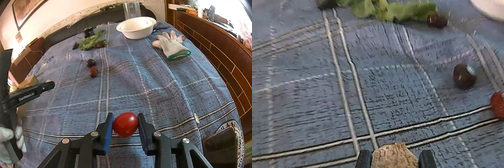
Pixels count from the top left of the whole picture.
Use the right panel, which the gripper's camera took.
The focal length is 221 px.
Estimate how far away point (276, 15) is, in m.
0.283
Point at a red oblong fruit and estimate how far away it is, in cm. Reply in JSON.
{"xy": [502, 106], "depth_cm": 18.7}
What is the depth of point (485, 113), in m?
0.198
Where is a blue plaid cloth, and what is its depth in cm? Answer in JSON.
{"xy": [290, 108], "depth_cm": 18.2}
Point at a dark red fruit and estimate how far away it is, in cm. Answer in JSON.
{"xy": [437, 20], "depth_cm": 28.2}
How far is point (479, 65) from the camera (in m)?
0.231
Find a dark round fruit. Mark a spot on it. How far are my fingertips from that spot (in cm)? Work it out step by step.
Where the fingertips would meet: at (395, 156), depth: about 13.1 cm
Dark round fruit: at (464, 76), depth: about 21.0 cm
Ahead = object depth - fingertip depth = 21.0 - 13.1 = 7.9 cm
Right of the fingertips: about 6.8 cm
Down from the fingertips: about -5.7 cm
Distance = sqrt(ahead^2 + right^2 + down^2) = sqrt(7.9^2 + 6.8^2 + (-5.7)^2) = 11.9 cm
